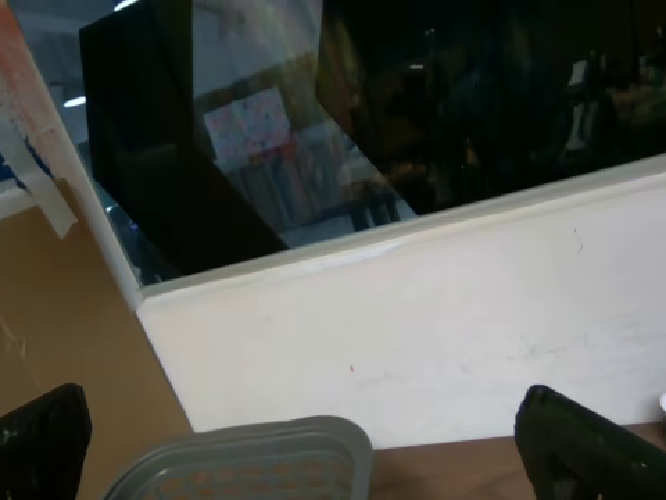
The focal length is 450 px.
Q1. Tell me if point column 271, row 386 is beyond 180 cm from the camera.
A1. No.

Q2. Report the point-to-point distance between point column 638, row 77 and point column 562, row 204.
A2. Around 17.7 cm.

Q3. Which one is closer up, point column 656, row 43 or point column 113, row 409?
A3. Point column 656, row 43.

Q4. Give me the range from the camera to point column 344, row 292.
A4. Around 69.8 cm.

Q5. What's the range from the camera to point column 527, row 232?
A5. Around 62.5 cm.

